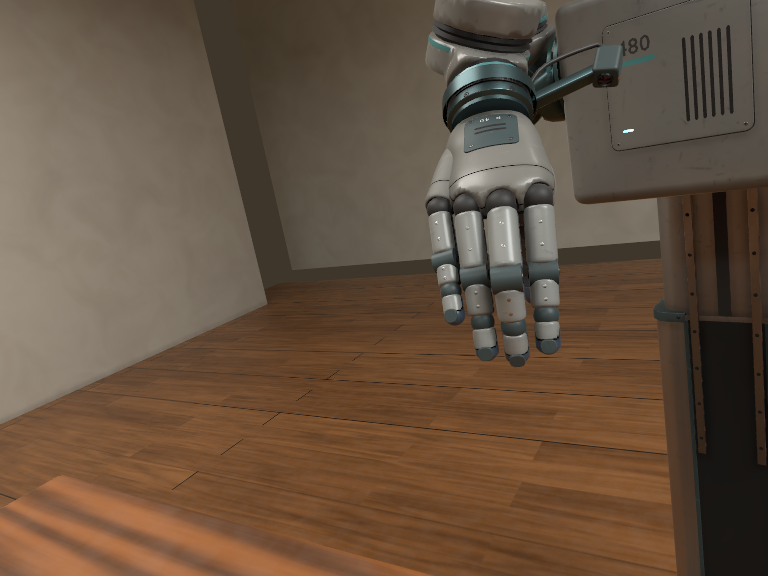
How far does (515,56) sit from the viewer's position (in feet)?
1.266

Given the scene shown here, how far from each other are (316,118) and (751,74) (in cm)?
602.5

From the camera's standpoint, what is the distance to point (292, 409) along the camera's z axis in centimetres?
266.6

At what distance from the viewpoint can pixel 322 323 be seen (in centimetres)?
414.8

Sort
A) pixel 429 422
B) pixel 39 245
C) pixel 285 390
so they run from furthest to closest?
1. pixel 39 245
2. pixel 285 390
3. pixel 429 422

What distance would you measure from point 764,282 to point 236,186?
4.720 meters

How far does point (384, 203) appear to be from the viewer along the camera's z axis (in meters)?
6.049

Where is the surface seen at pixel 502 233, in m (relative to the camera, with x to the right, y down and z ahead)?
(0.065, -0.030, 0.292)

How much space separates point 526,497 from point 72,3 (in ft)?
14.023

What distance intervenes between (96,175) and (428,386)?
289.3 cm

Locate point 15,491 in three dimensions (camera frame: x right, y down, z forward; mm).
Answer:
(-1629, 899, 2366)

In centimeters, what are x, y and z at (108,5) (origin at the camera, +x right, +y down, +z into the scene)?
(-204.8, -210.0, 397.9)

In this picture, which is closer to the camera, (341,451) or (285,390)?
(341,451)

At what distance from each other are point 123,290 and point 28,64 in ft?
5.257

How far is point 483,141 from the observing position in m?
0.333

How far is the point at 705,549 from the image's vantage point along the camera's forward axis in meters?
0.905

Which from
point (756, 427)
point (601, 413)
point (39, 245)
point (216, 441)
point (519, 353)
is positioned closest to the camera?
point (519, 353)

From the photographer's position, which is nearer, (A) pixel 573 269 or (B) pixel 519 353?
(B) pixel 519 353

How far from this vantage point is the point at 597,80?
38.4cm

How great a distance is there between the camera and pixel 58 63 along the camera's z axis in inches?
143.90

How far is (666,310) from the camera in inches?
33.17

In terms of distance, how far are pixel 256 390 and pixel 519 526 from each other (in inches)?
72.42

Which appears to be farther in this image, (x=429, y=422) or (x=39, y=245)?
(x=39, y=245)
